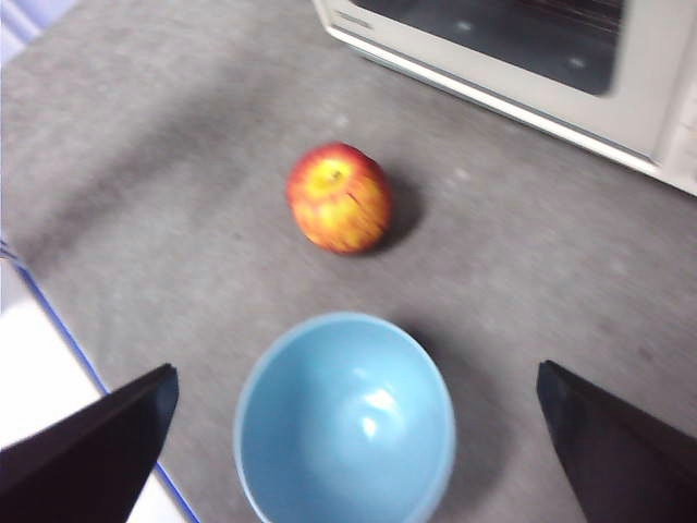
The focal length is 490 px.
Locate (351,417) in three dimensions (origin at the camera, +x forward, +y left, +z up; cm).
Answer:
(31.5, 0.4, -10.1)

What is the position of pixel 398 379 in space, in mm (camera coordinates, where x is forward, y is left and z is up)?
(305, -25, -74)

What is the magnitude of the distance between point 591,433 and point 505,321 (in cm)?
22.3

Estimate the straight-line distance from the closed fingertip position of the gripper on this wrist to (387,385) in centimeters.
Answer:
19.6

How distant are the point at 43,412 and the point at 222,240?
0.192 m

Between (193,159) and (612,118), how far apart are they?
35.1 cm

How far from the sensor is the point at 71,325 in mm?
416

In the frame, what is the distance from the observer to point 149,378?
0.112 metres

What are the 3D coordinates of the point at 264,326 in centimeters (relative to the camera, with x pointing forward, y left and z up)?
(36.5, 6.9, -4.9)

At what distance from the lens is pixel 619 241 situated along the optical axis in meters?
0.318

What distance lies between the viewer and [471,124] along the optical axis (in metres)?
0.392

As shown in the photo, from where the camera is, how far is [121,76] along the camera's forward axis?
1.834 ft

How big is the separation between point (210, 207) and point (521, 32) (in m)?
0.280

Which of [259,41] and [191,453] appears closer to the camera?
[191,453]

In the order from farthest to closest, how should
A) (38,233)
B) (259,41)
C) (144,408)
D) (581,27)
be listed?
1. (259,41)
2. (38,233)
3. (581,27)
4. (144,408)

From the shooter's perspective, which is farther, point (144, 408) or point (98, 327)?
point (98, 327)

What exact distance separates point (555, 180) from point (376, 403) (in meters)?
0.200

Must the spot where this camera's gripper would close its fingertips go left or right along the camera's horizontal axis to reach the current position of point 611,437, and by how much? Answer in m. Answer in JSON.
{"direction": "right", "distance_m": 0.046}

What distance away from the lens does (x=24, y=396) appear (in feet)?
1.305

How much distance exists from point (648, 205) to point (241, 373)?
0.982 feet

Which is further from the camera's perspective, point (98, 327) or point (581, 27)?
point (98, 327)

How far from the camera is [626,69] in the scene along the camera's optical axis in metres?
0.258

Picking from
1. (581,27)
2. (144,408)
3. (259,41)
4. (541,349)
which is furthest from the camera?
(259,41)

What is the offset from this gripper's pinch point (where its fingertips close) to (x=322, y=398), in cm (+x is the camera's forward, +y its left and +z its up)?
(19.4, 2.3, -6.0)

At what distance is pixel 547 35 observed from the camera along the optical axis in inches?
11.03

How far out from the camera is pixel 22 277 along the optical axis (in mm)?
460

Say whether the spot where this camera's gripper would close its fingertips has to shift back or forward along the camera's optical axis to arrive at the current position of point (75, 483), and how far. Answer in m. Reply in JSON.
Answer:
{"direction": "back", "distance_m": 0.038}
